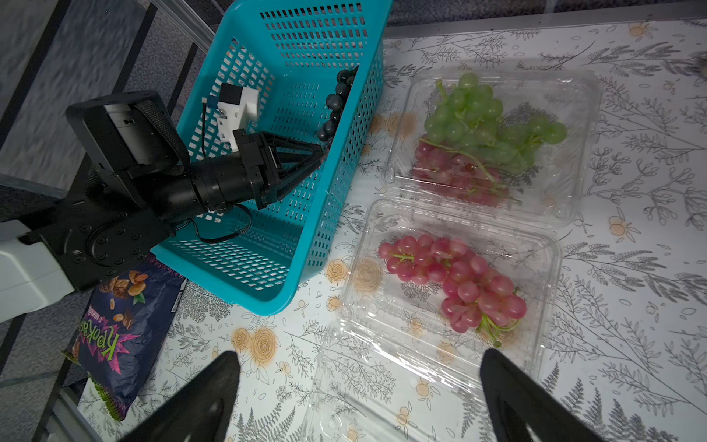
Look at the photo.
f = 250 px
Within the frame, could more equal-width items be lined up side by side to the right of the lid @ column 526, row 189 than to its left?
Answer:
no
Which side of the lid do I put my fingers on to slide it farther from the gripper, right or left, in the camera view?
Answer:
left
